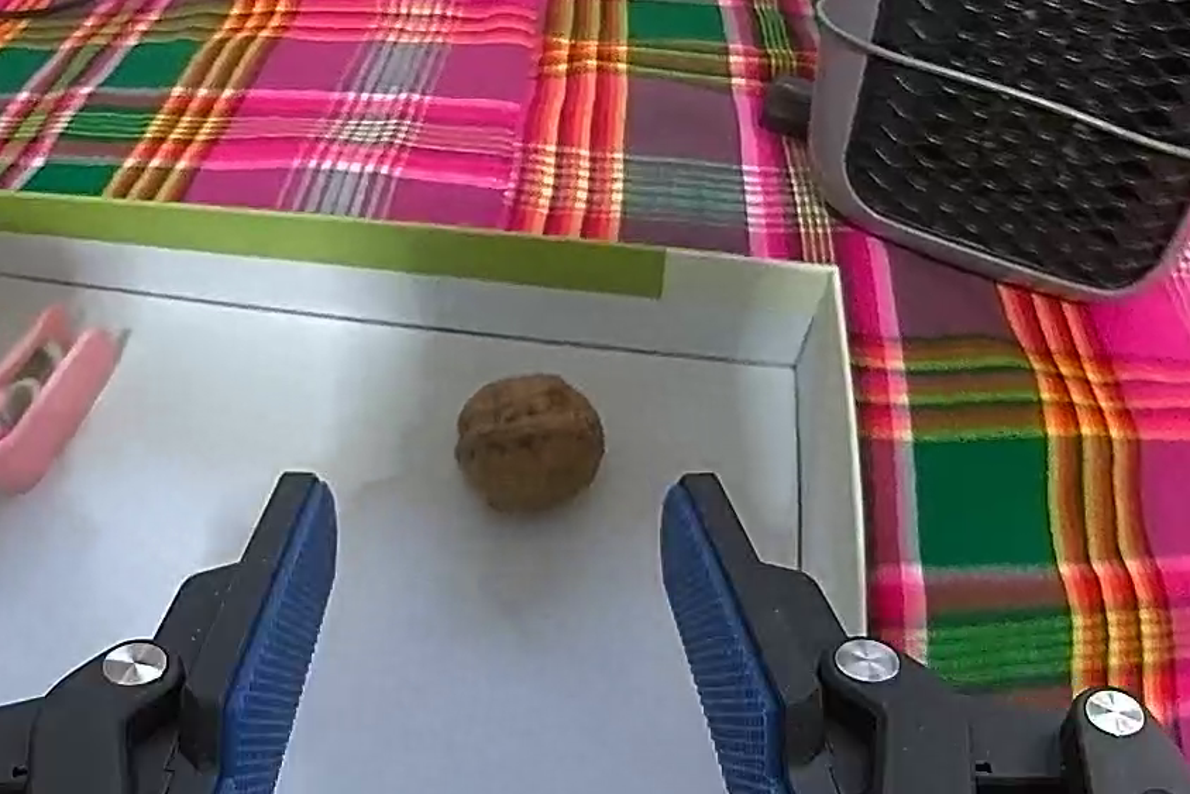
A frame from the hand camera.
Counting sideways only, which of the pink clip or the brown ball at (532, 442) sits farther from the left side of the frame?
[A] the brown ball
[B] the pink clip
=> A
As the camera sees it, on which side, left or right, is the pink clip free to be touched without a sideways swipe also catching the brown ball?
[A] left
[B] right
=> A
